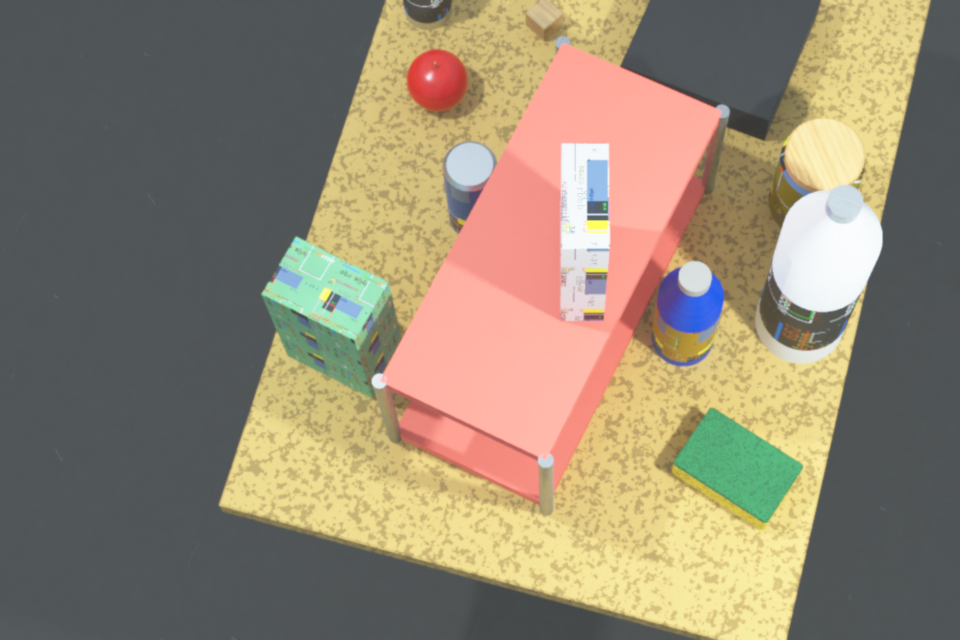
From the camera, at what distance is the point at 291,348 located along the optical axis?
184.3 centimetres

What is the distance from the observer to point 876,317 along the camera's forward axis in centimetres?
258.9

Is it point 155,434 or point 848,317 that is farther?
point 155,434

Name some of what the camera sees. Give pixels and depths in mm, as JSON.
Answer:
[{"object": "jar", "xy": [815, 163], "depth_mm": 1792}, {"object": "block", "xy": [544, 19], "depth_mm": 1965}]

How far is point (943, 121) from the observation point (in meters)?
2.683

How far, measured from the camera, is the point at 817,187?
5.855 ft

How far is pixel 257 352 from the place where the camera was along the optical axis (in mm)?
2605

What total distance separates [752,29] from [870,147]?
173mm

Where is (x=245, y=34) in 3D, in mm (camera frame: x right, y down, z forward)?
(-348, -424, 2771)

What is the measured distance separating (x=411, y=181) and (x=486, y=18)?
204mm

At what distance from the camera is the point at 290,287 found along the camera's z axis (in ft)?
5.610

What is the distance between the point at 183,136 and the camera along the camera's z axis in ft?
8.920

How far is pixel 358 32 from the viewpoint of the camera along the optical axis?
276.5cm

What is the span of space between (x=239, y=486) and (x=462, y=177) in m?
0.376

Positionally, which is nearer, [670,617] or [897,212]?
[670,617]

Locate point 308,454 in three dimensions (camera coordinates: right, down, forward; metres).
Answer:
(-0.170, 0.133, 1.847)

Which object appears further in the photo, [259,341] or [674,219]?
[259,341]

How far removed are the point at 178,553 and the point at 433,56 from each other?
35.70 inches
